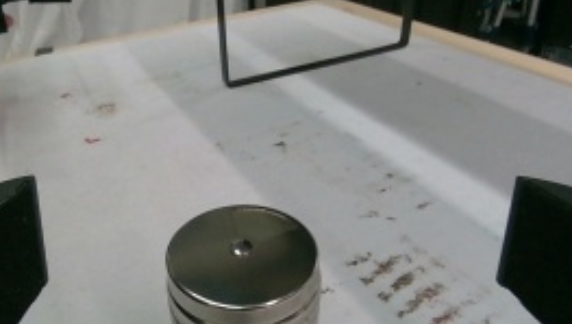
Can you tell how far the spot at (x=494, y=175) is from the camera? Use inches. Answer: 11.8 inches or so.
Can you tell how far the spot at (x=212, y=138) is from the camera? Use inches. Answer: 13.2 inches or so.
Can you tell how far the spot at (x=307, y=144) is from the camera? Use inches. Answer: 12.9 inches or so.
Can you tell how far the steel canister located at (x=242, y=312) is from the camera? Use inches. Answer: 4.2 inches or so.
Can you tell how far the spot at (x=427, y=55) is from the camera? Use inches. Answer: 18.8 inches or so.
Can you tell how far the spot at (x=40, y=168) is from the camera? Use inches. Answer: 11.8 inches or so.
